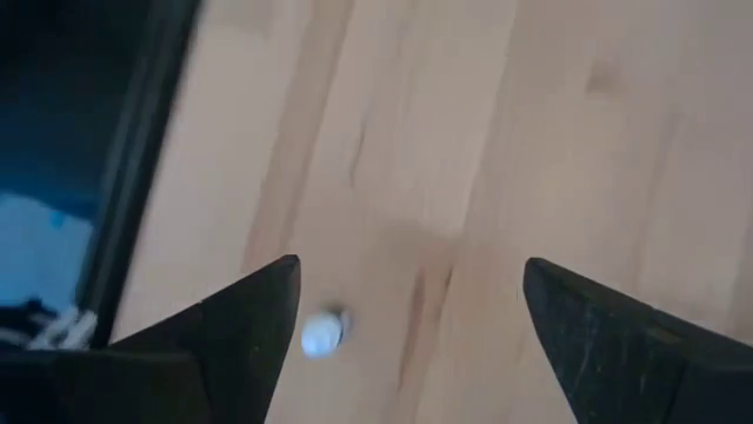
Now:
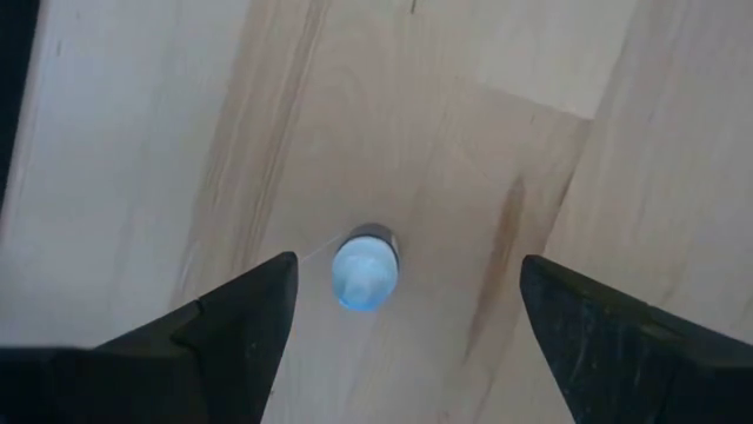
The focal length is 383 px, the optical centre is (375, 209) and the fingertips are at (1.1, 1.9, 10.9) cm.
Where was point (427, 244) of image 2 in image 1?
[367, 314]
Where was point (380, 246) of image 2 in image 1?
[331, 317]
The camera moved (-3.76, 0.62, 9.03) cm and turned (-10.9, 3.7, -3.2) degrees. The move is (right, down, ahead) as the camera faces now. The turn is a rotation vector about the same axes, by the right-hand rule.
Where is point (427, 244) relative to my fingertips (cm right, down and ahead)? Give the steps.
In image 1: (367, 314)
Lens distortion: small
Corrected for the turn = (367, 314) rotated by (10.9, -3.7, 3.2) degrees = (339, 238)
Shift in x = 339 - 427 = -88 px
Pixels from centre = 339 - 375 = -36 px
Depth = (focal length · move right - pixels from centre · move ahead) / shift = (383 · (-3.76) - (-36) · 9.03) / (-88) = (-1440.08 - (-325.08)) / (-88) = -1115 / (-88) = 12.7 cm
Right of the camera = (x - centre x) · depth / focal length = (427 - 375) · 12.7 / 383 = 1.7 cm
Down from the camera = (y - centre y) · depth / focal length = (244 - 209) · 12.7 / 383 = 1.2 cm
Offset = (right, down, depth) - fingertips = (1.7, 1.2, 12.7) - (1.1, 1.9, 10.9) = (0.6, -0.7, 1.8) cm
Between the fingers? no
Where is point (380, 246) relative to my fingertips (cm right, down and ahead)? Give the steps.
In image 1: (331, 317)
Lens distortion: small
Corrected for the turn = (331, 317) rotated by (10.9, -3.7, 3.2) degrees = (304, 239)
Shift in x = 304 - 380 = -76 px
Pixels from centre = 304 - 375 = -71 px
Depth = (focal length · move right - pixels from centre · move ahead) / shift = (383 · (-3.76) - (-71) · 9.03) / (-76) = (-1440.08 - (-641.13)) / (-76) = -798.95 / (-76) = 10.5 cm
Right of the camera = (x - centre x) · depth / focal length = (380 - 375) · 10.5 / 383 = 0.1 cm
Down from the camera = (y - centre y) · depth / focal length = (246 - 209) · 10.5 / 383 = 1.0 cm
Offset = (right, down, depth) - fingertips = (0.1, 1.0, 10.5) - (1.1, 1.9, 10.9) = (-1.0, -0.9, -0.4) cm
Between the fingers? yes
